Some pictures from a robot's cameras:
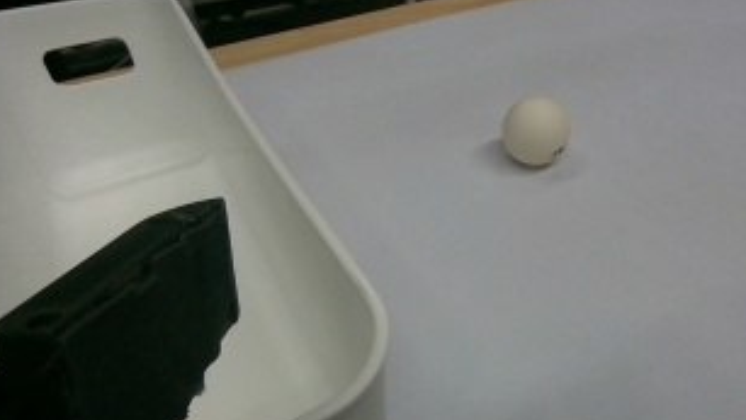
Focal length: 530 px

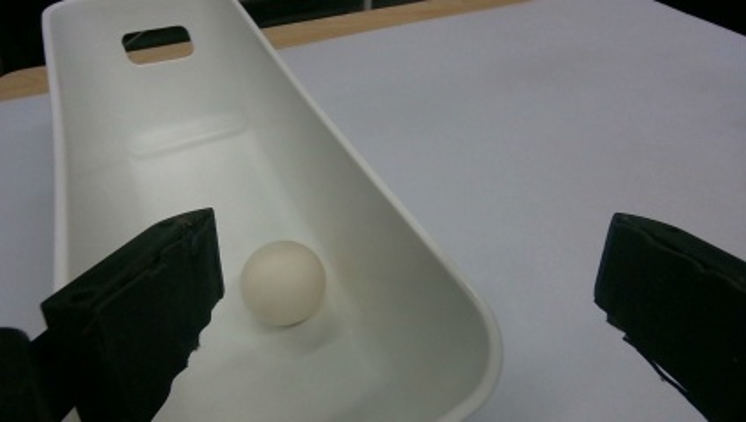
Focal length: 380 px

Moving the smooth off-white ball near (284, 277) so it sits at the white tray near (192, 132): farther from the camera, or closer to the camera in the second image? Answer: farther
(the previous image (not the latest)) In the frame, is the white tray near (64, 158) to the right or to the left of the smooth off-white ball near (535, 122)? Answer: left
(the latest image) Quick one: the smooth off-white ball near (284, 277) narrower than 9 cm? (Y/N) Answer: Y
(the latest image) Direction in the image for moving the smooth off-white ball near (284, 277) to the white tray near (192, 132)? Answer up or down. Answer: up
